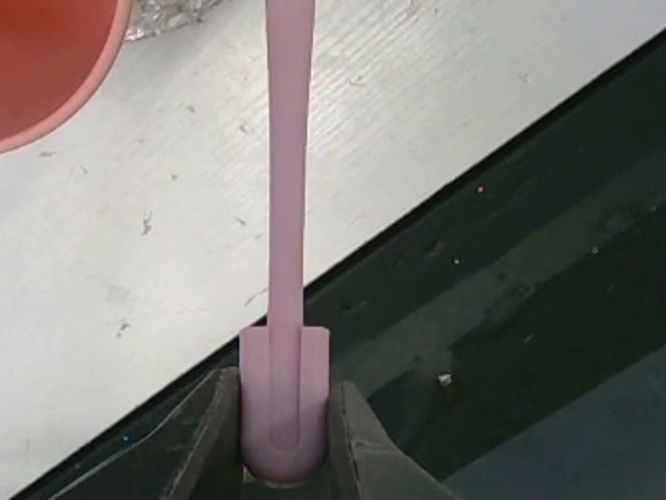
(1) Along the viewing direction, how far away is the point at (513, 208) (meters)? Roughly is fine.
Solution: It's roughly 0.34 meters from the lens.
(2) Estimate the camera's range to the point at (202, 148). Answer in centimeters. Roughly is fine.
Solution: Close to 31 centimeters.
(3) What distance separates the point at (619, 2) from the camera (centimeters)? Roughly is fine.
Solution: I'd say 31 centimeters.
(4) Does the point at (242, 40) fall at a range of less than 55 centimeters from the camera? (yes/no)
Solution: yes
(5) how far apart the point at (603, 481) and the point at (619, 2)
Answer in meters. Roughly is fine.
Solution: They're about 0.25 meters apart.
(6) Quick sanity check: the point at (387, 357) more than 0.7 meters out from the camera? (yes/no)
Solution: no
